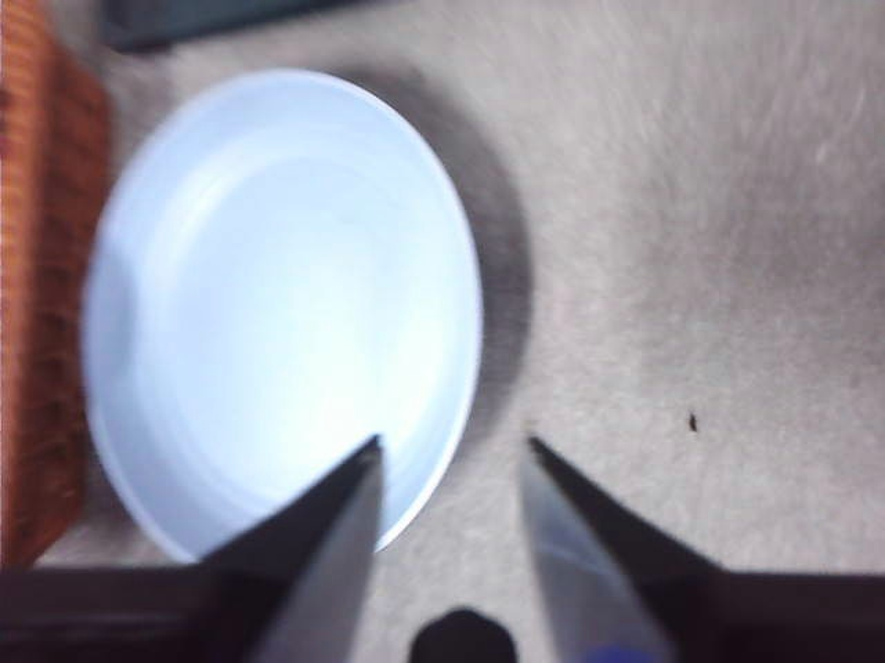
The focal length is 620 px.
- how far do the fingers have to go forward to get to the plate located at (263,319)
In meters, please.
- 0.147 m
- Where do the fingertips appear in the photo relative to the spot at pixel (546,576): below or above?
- above
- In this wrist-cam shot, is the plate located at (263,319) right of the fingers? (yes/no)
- no
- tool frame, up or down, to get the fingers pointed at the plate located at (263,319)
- down
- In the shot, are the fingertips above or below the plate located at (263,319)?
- below
